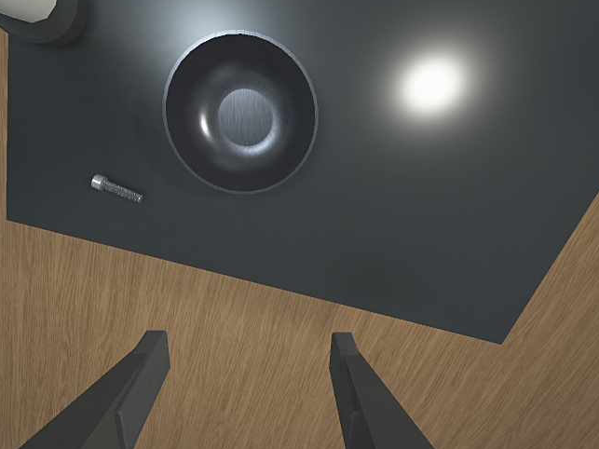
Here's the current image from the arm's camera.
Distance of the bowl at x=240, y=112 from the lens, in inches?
Approximately 13.0 inches.
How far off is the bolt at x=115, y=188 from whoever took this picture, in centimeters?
Approximately 34.1 centimeters.
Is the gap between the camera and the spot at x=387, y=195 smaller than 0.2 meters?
Nope.
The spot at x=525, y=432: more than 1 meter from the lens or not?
Yep.
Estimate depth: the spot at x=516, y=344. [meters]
Approximately 1.377 meters.
